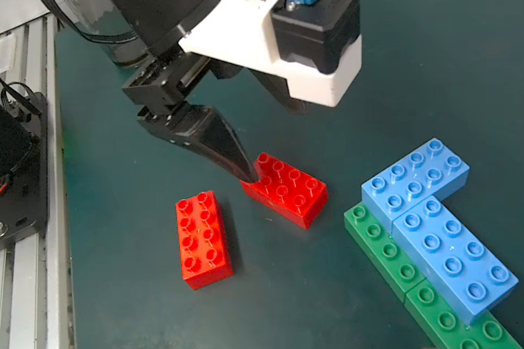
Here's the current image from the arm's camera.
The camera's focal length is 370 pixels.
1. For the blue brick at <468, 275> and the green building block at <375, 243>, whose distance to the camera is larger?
The green building block.
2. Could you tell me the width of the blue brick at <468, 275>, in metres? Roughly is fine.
The blue brick at <468, 275>: about 0.04m.
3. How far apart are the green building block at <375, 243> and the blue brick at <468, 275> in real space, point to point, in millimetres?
Somewhere around 59mm.
